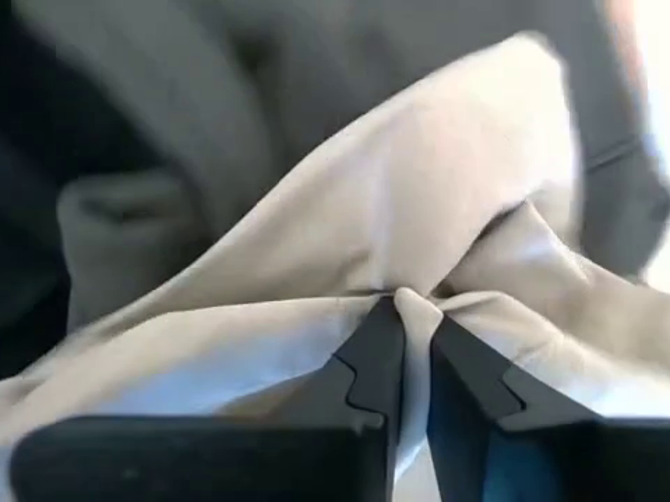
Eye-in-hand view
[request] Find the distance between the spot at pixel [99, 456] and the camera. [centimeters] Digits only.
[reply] 3.7
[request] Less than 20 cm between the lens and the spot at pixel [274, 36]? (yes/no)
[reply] yes
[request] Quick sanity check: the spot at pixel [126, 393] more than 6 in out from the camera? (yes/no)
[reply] no
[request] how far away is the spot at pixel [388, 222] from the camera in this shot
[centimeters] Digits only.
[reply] 11.1
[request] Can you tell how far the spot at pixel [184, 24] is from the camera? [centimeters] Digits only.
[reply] 12.8
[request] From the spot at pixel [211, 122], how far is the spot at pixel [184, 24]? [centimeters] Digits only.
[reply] 3.0
